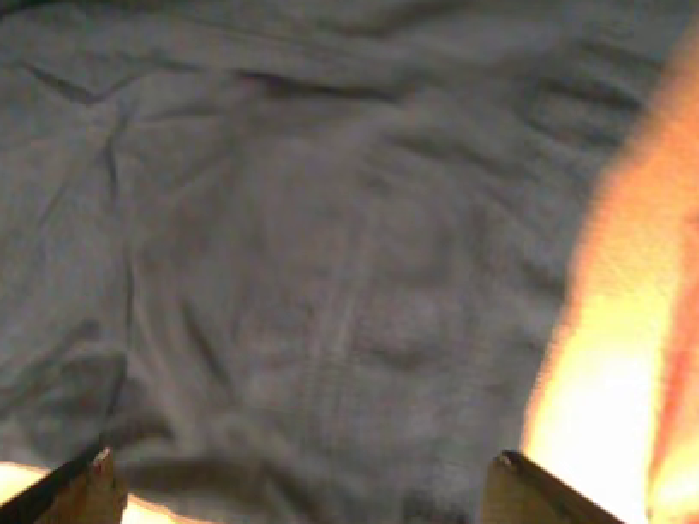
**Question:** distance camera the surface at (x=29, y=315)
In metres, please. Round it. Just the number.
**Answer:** 0.36

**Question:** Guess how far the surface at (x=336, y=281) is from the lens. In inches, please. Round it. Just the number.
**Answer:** 12

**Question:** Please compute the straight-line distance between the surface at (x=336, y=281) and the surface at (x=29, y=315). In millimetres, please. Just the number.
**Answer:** 220

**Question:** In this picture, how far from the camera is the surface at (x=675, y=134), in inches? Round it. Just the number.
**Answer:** 10

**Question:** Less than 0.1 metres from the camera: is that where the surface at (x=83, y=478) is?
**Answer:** Yes.

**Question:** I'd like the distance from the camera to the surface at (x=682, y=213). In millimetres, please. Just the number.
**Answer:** 247

